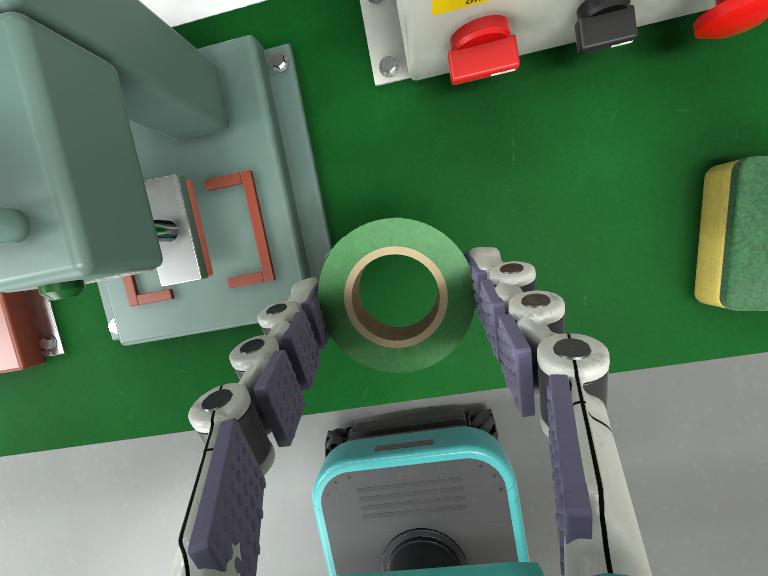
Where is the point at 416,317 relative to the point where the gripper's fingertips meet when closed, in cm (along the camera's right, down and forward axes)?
(2.0, 1.6, 14.7)

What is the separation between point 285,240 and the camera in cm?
27.8

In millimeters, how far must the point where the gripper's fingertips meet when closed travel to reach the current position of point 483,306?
35

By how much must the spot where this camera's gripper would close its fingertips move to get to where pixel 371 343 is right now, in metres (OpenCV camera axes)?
(-0.010, 0.015, 0.005)

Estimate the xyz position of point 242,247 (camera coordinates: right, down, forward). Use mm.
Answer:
(-104, -30, 282)

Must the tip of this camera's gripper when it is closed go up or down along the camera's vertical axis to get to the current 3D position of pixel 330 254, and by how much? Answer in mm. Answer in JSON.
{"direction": "up", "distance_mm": 20}

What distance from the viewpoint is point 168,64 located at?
0.678 ft

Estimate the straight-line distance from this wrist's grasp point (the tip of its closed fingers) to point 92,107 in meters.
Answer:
0.14

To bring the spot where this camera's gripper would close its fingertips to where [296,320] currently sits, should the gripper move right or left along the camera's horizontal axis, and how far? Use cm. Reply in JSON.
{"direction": "left", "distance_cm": 3.5}

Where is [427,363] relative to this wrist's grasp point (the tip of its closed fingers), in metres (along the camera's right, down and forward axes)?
(0.013, 0.023, 0.005)

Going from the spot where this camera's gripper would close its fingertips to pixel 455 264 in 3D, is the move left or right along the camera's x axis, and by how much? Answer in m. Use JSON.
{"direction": "right", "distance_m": 0.022}

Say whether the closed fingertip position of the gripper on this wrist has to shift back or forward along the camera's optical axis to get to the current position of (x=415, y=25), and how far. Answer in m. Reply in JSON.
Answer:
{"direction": "forward", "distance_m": 0.053}

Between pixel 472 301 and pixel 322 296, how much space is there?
59mm

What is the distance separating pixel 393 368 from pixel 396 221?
0.193 ft

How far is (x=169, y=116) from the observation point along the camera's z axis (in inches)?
9.12

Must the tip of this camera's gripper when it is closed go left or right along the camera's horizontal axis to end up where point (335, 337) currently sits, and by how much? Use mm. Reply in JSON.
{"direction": "left", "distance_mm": 25}

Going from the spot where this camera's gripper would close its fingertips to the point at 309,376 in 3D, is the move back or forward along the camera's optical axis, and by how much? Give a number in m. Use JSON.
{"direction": "back", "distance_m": 0.018}

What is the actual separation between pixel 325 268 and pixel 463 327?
0.193 ft

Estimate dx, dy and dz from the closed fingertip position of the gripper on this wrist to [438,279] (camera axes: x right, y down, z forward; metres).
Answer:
(0.016, -0.010, -0.002)

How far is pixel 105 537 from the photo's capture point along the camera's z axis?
1.26 metres
